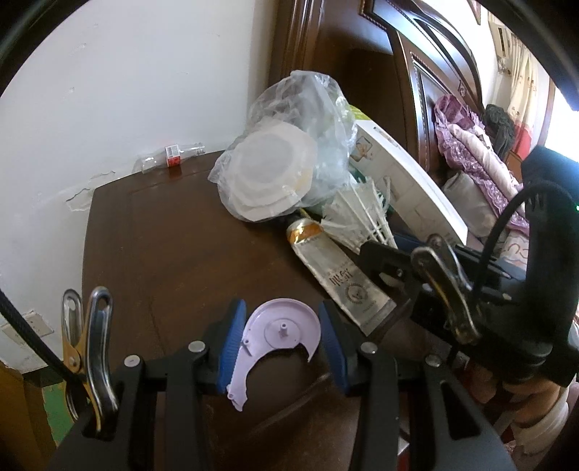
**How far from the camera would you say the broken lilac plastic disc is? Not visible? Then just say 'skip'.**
Maybe 12.4 cm.

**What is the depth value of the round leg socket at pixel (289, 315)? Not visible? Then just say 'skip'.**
skip

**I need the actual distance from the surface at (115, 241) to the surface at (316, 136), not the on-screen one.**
~20.6 cm

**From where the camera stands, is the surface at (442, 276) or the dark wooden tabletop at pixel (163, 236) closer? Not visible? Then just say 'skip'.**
I'd say the surface at (442, 276).

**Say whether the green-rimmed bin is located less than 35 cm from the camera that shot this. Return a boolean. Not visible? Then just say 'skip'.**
skip

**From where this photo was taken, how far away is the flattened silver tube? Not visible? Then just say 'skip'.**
Maybe 15.8 cm.

